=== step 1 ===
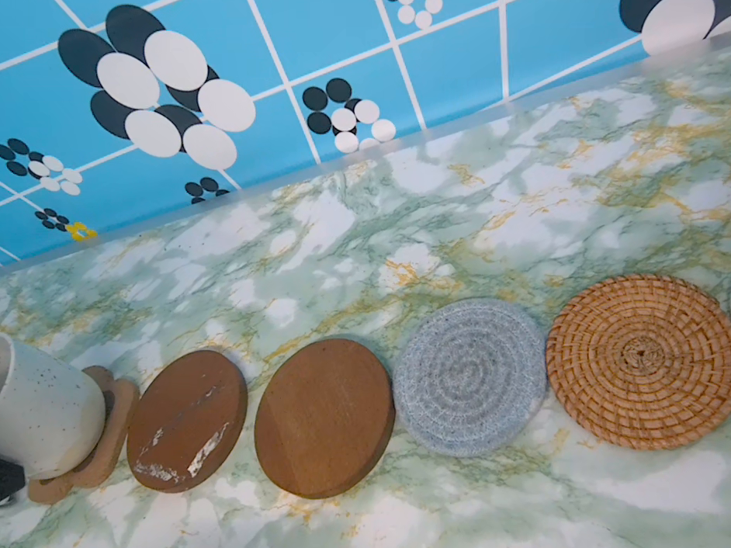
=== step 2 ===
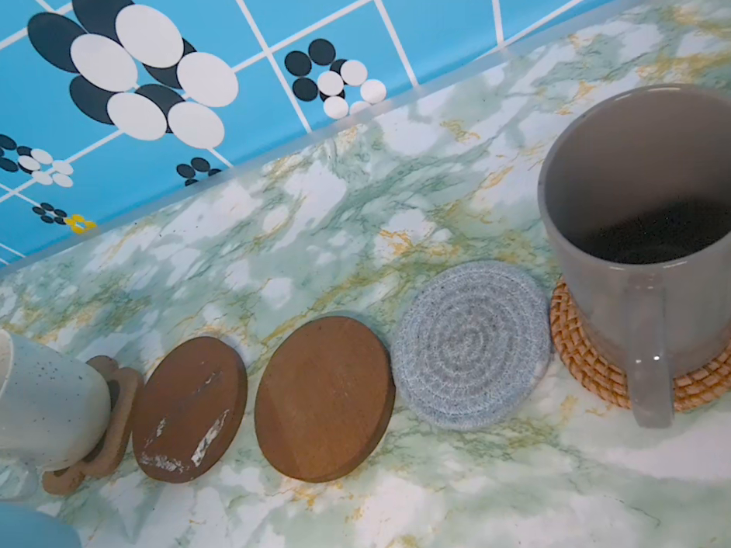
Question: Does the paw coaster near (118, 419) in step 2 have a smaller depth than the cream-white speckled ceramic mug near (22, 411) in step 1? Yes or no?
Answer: No.

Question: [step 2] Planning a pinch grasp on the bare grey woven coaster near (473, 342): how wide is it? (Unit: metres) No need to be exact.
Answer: 0.10 meters.

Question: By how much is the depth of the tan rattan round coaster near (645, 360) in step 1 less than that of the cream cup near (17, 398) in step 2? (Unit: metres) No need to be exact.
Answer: 0.07 meters.

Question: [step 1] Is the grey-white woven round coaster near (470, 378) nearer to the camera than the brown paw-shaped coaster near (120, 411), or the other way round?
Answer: The grey-white woven round coaster.

